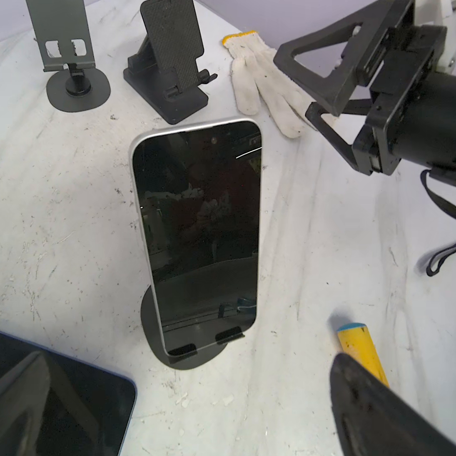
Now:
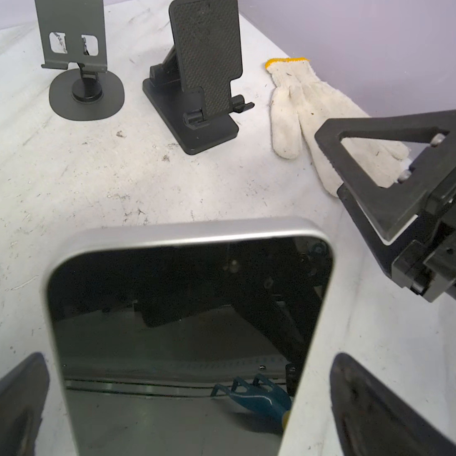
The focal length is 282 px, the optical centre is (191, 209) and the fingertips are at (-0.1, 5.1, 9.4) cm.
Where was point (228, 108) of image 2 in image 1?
[197, 81]
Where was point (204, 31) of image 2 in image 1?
[169, 22]
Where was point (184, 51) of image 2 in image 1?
[156, 40]
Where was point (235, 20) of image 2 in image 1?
[192, 9]
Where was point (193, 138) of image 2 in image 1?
[173, 111]
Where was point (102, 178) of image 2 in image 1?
[106, 153]
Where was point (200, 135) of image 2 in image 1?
[178, 107]
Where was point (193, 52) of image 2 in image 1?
[164, 40]
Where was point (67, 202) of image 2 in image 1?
[83, 175]
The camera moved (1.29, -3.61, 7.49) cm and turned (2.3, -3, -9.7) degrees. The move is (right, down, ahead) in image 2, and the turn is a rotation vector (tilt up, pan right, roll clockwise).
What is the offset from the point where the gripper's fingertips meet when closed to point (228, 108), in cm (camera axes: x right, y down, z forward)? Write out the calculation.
In image 1: (197, 81)
Lens distortion: small, but non-square pixels can throw off triangulation
Depth by eye ≈ 28.4 cm
Right of the camera ≈ 3.7 cm
Down from the camera ≈ -9.6 cm
From the fingertips = (right, down, depth) - fingertips = (3.7, -9.6, 28.4) - (-0.1, 5.1, 9.4) = (3.8, -14.7, 19.0) cm
Between the fingers? no
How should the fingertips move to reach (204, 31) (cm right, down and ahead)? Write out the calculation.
In image 1: (169, 22)
Lens distortion: small, but non-square pixels can throw off triangulation
Depth by eye ≈ 24.5 cm
Right of the camera ≈ 1.1 cm
Down from the camera ≈ -14.5 cm
From the fingertips = (right, down, depth) - fingertips = (1.1, -14.5, 24.5) - (-0.1, 5.1, 9.4) = (1.2, -19.6, 15.1) cm
Between the fingers? no
